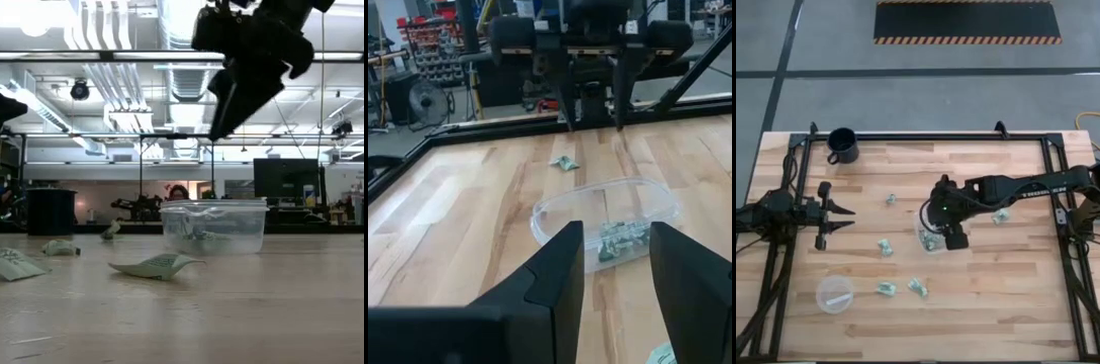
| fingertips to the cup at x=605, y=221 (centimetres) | 30.5 |
